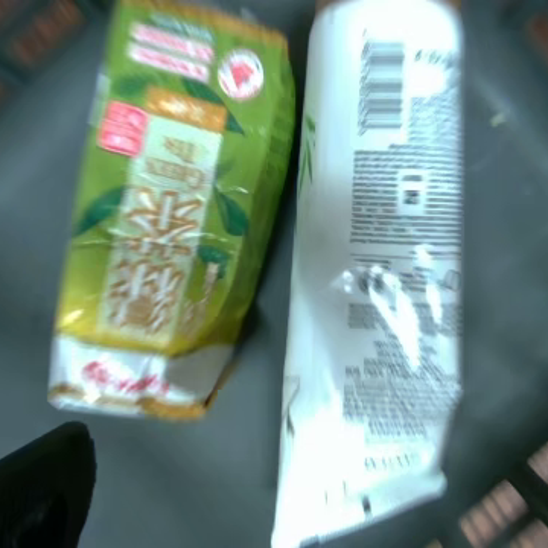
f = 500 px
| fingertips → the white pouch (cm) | 8.0 |
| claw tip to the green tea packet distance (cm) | 9.1 |
